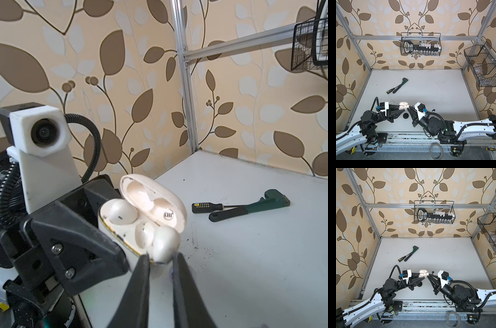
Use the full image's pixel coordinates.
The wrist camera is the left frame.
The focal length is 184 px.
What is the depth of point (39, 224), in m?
0.134
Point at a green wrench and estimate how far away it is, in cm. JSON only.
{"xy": [257, 205], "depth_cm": 52.1}
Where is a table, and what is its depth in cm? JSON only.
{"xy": [303, 256], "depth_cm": 39.6}
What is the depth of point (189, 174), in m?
0.767
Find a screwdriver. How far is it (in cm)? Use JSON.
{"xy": [205, 205], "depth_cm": 55.3}
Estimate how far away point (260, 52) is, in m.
0.612
